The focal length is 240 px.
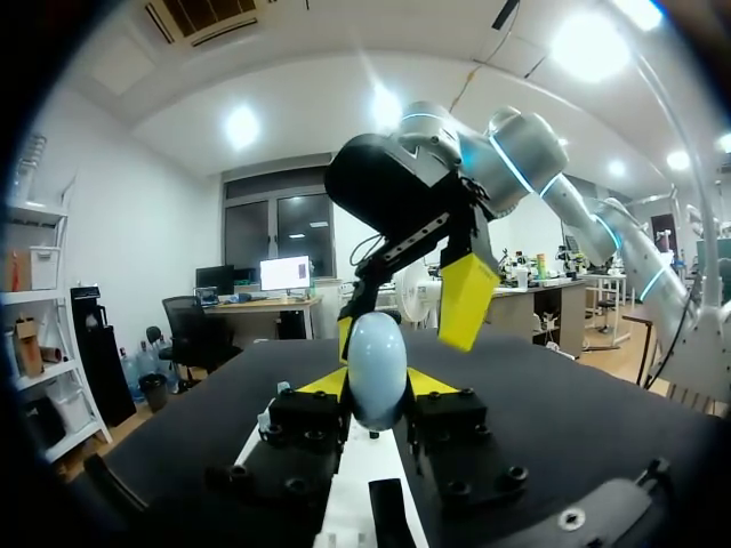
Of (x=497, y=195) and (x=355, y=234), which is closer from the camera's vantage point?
(x=497, y=195)

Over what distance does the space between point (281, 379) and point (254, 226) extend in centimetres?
294.8

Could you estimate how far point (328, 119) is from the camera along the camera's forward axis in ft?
6.577

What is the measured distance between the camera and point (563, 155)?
0.201 meters

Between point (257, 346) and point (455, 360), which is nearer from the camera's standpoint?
point (455, 360)

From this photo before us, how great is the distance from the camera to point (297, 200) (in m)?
2.825

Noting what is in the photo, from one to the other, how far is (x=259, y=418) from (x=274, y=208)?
3.054 meters

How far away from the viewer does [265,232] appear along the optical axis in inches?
110.55

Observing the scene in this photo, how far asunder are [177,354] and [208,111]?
2102mm

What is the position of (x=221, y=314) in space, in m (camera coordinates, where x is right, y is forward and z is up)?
(-1.562, 2.043, -0.356)

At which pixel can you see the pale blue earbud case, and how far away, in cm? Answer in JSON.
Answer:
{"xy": [377, 363], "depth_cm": 9.0}

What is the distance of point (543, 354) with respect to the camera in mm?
355

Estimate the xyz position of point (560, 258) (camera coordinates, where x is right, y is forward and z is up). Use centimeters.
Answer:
(159.4, 163.1, 17.9)

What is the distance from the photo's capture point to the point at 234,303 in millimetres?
2145

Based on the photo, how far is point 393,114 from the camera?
2013mm

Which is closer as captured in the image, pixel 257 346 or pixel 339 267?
pixel 257 346

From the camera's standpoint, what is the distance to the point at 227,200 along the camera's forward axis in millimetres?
2764

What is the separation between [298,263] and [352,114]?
63.94 inches
